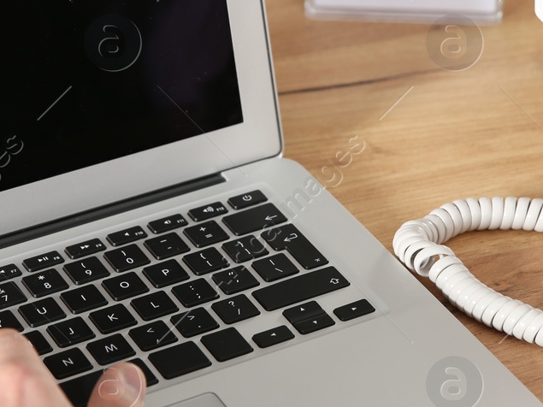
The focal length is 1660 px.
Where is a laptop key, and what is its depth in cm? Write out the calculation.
Position in the image: (301, 289)
Opposite edges: (256, 301), (345, 277)
Apparent span = √((345 - 256)² + (301 - 277)²) = 92 px
Physical span ≈ 3.6 cm
Distance = focal length × physical span / apparent span = 1660 × 3.6 / 92 = 65.0 cm
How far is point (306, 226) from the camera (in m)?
0.683
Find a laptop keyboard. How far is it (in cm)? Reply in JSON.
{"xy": [39, 300], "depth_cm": 64.1}
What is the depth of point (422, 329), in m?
0.632
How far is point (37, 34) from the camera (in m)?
0.664
